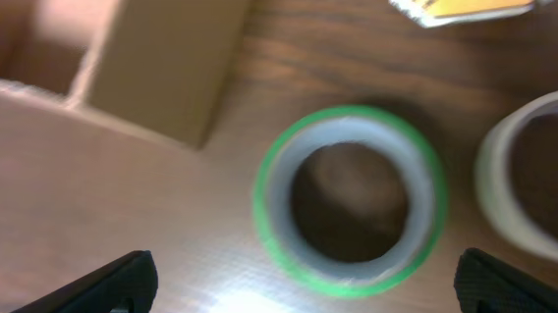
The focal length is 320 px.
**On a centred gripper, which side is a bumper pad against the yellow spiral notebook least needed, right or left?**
Left

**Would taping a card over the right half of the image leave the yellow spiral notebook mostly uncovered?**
No

